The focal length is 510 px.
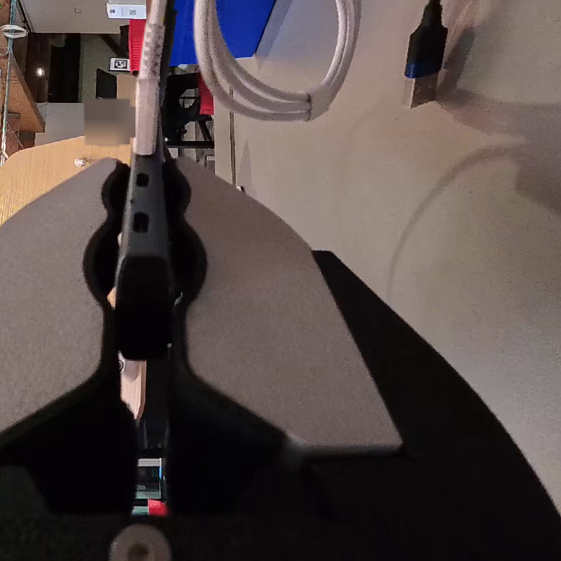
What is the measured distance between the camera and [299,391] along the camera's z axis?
0.075 m

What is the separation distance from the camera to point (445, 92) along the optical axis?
20.1 centimetres

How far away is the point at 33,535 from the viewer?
1.98 inches

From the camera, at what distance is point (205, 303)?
84 mm

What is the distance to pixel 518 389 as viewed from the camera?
0.178 meters

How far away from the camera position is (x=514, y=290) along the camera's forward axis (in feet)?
0.578

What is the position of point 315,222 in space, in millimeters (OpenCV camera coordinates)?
(18, -39, 344)

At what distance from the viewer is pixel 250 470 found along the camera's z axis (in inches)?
2.90

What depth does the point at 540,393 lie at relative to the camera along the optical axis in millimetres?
170

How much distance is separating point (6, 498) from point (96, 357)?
0.071 feet

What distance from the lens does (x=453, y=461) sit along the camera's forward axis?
0.237 feet

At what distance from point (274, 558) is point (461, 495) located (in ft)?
0.081

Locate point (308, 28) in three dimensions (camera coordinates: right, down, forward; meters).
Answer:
(0.017, -0.172, 0.342)

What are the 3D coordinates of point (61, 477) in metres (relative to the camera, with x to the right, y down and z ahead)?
(-0.032, 0.028, 0.072)
